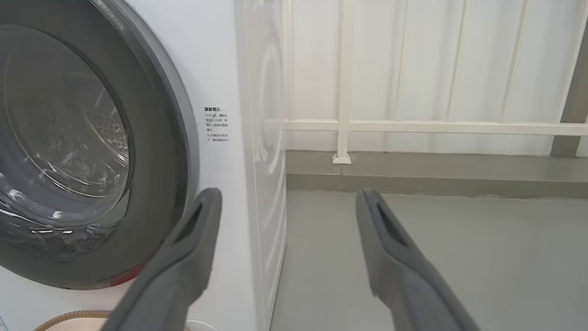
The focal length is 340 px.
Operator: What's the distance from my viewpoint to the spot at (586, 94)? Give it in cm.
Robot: approximately 139.7cm
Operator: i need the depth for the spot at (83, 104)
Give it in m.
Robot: approximately 0.498m
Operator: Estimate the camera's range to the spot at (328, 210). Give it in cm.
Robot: approximately 124.4cm
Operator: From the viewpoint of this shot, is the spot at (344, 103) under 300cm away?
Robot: yes
